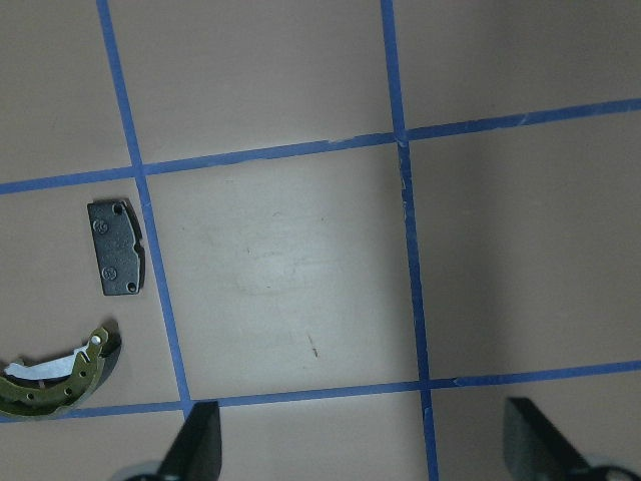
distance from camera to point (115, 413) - 48.3 centimetres
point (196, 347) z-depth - 46.1 centimetres
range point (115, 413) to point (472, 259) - 39.3 centimetres
